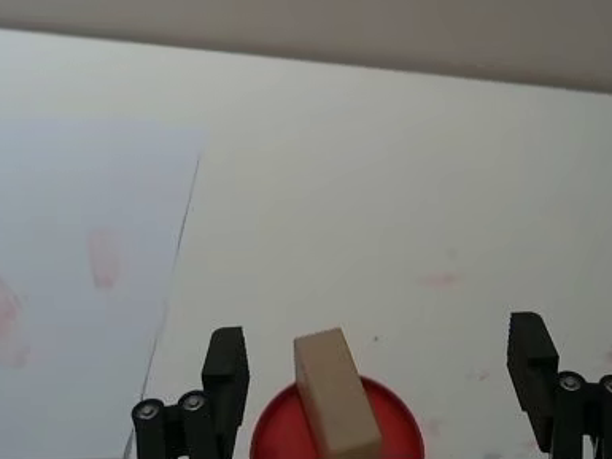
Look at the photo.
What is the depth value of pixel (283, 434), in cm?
Its depth is about 23.2 centimetres.
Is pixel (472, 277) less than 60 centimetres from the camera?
Yes
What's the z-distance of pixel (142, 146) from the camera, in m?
Roughly 0.356 metres from the viewpoint.
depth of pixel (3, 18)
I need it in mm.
Estimated at 432 millimetres.
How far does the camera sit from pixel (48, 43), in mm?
Roughly 417 millimetres from the viewpoint.
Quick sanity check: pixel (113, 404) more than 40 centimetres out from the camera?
No
